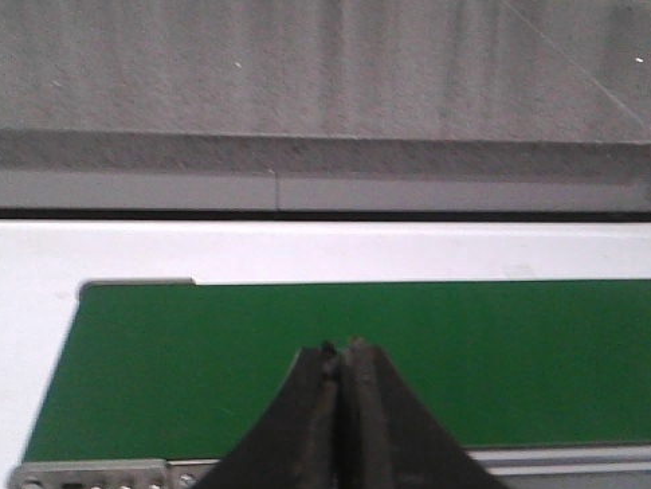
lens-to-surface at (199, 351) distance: 16.4 inches
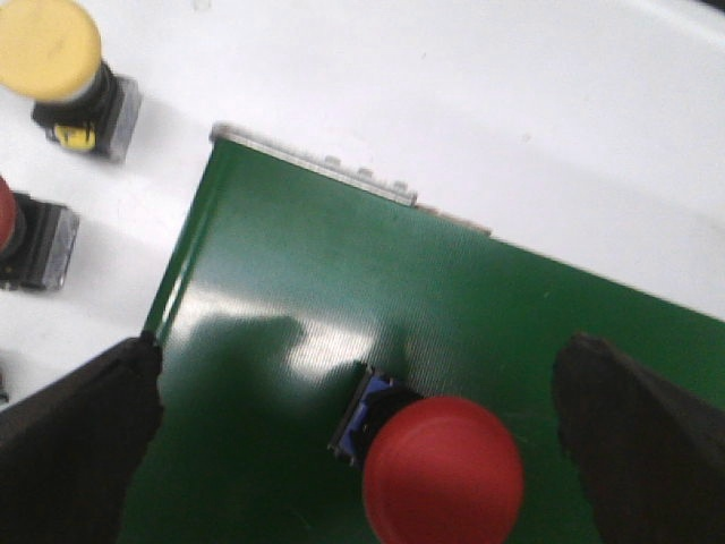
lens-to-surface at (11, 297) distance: 9.7 inches
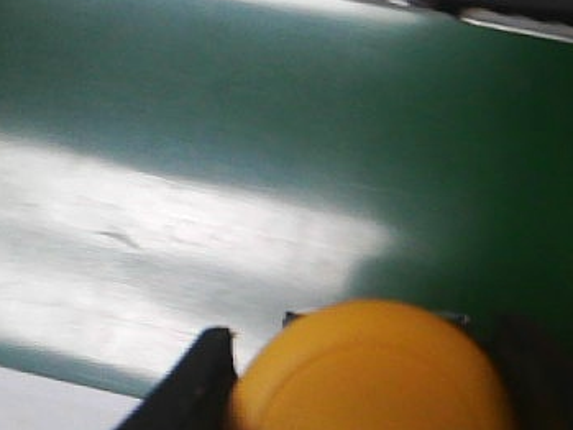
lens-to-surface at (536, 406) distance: 3.5 inches
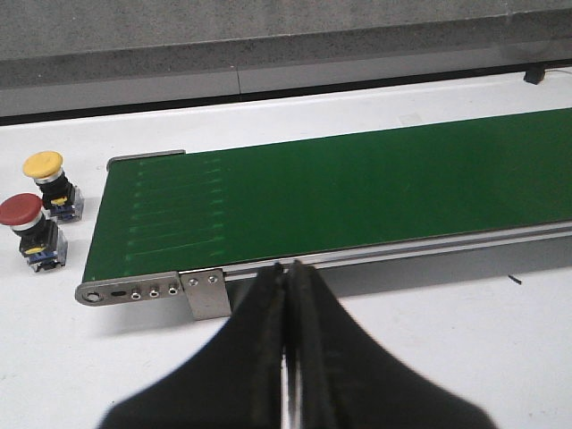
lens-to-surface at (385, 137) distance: 18.0 inches
